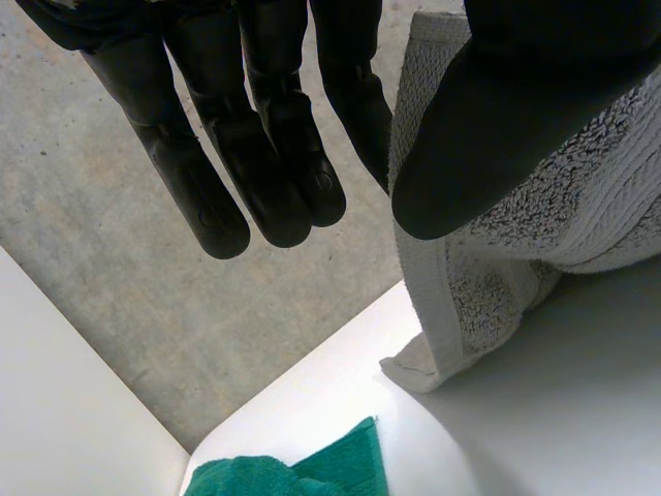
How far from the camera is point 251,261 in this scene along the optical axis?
24.50 inches

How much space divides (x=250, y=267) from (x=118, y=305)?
0.656ft

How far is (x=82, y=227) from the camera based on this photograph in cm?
57.9

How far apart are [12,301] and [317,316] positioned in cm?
40.3

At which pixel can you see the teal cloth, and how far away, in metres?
(309, 475), 0.330 metres

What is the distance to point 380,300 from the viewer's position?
646mm

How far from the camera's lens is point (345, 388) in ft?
1.501

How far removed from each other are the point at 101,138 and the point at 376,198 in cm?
41.4

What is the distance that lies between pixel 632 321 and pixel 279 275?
0.459 m

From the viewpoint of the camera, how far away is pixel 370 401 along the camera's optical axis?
397 millimetres

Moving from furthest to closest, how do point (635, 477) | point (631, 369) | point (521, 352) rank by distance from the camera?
1. point (521, 352)
2. point (631, 369)
3. point (635, 477)

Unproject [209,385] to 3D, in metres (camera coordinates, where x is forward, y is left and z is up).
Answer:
(0.625, 0.189, -0.208)

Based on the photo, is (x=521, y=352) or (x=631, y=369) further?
(x=521, y=352)

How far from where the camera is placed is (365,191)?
0.644 m

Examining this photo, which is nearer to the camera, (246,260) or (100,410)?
(100,410)

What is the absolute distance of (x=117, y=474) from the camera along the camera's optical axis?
44.8cm

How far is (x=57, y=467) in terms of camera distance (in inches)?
15.24

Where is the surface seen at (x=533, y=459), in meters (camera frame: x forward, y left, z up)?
(0.231, -0.116, -0.120)

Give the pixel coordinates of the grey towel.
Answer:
(486, 279)
